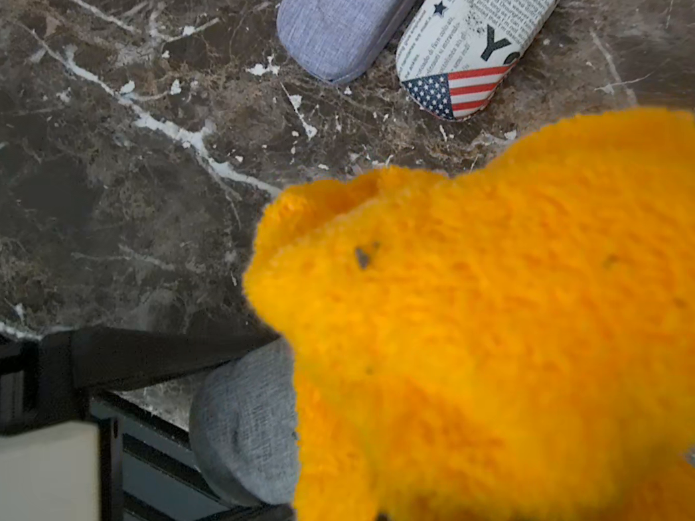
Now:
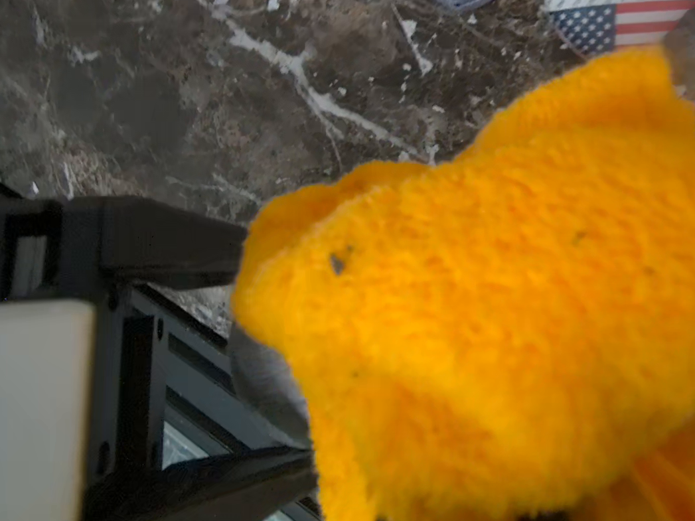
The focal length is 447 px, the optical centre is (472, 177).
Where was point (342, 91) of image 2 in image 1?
[239, 158]
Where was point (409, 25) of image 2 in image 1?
[296, 99]
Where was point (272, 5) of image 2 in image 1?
[174, 90]
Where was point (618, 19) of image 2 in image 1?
[451, 84]
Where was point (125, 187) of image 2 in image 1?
[30, 267]
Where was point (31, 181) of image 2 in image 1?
out of view
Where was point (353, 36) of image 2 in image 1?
[248, 111]
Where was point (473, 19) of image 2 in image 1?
[348, 90]
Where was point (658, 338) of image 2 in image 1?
moved
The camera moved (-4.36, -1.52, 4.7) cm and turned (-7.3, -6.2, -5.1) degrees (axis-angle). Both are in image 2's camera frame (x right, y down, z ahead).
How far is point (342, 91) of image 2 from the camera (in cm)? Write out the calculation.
In image 1: (239, 158)
Lens distortion: small
Without the rotation = (239, 158) rotated by (7.3, 6.2, 5.1) degrees = (299, 85)
Shift in x = 299 - 342 = -43 px
Pixels from centre = 299 - 472 = -173 px
Depth = (focal length * move right - pixels from centre * move ahead) / shift = (447 * (-4.36) - (-173) * 4.7) / (-43) = (-1948.92 - (-813.1)) / (-43) = -1135.82 / (-43) = 26.4 cm
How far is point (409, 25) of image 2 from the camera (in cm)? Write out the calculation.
In image 1: (296, 99)
Lens distortion: small, but non-square pixels can throw off triangulation
Depth by eye ~ 25.1 cm
